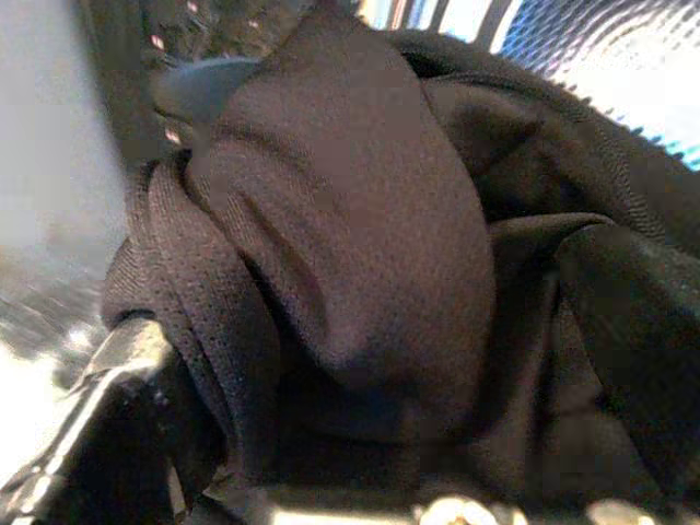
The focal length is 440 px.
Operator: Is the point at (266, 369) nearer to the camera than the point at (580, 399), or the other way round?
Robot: the point at (266, 369)
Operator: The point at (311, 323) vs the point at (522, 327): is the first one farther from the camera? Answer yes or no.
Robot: no
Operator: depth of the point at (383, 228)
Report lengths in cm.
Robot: ~6.5 centimetres
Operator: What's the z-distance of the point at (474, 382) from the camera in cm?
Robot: ~7.6 centimetres
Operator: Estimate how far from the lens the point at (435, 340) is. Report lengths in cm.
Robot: ~6.6 centimetres
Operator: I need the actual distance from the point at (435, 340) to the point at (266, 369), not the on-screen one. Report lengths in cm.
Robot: ~2.5 centimetres
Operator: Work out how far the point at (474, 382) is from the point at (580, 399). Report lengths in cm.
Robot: ~2.6 centimetres
